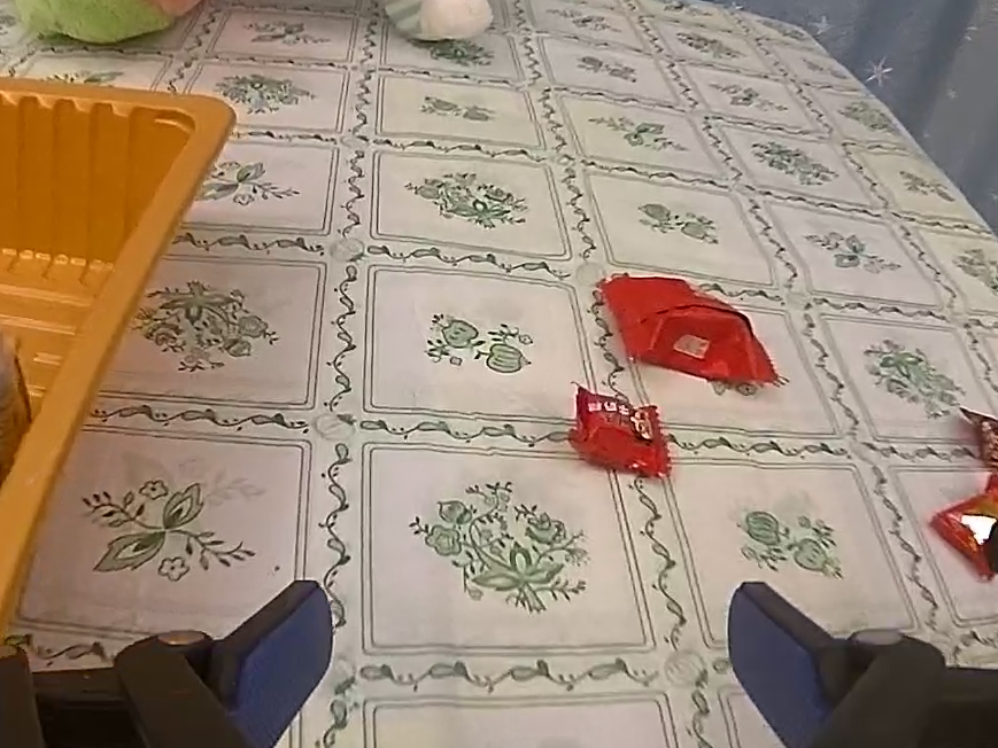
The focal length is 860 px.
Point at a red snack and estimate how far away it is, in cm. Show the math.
Location: (680, 328)
Opposite edges: (605, 304), (765, 350)
Apparent span = √((765 − 605)² + (350 − 304)²) = 166 px
Real span ≈ 6.5 cm
Distance from the camera = focal length × real span ÷ apparent span = 860 × 6.5 ÷ 166 = 33.7 cm
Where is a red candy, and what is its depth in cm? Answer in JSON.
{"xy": [967, 524], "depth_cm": 29.0}
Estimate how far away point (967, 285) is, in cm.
42.5
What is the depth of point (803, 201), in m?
0.445
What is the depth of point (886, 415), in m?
0.338
